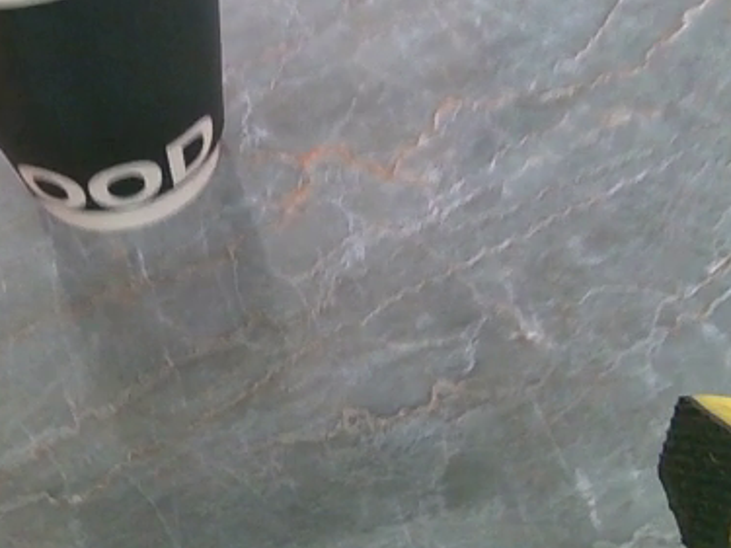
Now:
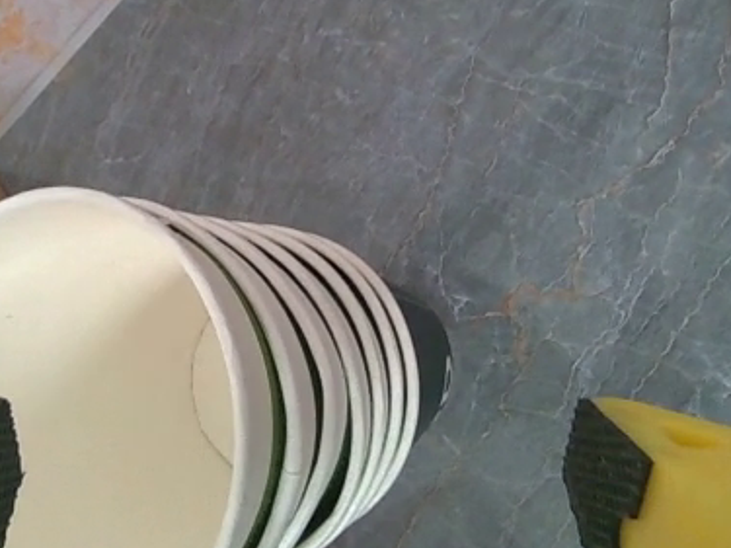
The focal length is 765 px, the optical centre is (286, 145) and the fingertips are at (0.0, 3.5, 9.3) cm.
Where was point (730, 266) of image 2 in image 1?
[582, 211]
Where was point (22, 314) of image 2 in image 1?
out of view
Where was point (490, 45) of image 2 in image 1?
out of view
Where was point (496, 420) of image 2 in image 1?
[215, 258]
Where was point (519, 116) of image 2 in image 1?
[425, 16]
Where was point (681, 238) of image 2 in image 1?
[539, 169]
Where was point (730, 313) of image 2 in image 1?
[561, 255]
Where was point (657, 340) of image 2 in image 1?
[462, 250]
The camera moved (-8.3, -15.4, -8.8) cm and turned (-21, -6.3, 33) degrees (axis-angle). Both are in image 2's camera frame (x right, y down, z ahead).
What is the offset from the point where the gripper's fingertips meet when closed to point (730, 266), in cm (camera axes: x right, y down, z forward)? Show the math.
Same point in image 1: (582, 211)
Lens distortion: small
Without the rotation = (582, 211) rotated by (21, 6.3, -33) degrees = (609, -290)
Shift in y = -290 − 266 = -556 px
Pixels from centre = -290 − 145 = -435 px
Depth = (focal length × move down − pixels from centre × move ahead) ÷ shift = (765 × (-15.4) − (-435) × (-8.8)) ÷ (-556) = (-11781 − 3828) ÷ (-556) = -15609 ÷ (-556) = 28.1 cm
Right of the camera ≈ 16.5 cm
Down from the camera ≈ 4.5 cm
Offset = (right, down, depth) − fingertips = (16.5, 4.5, 28.1) − (0.0, 3.5, 9.3) = (16.5, 1.0, 18.8) cm
Would closing now pinch that exact spot? no
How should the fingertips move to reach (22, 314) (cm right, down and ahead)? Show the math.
Same point in image 1: out of view, so can't triangulate
Depth by eye ≈ 18.1 cm
Right of the camera = (x − centre x) × depth ÷ focal length = (22 − 286) × 18.1 ÷ 765 = -6.2 cm
Down from the camera = (y − centre y) × depth ÷ focal length = (314 − 145) × 18.1 ÷ 765 = 4.0 cm
Offset = (right, down, depth) − fingertips = (-6.2, 4.0, 18.1) − (0.0, 3.5, 9.3) = (-6.2, 0.5, 8.8) cm
Would closing now pinch that exact spot? no
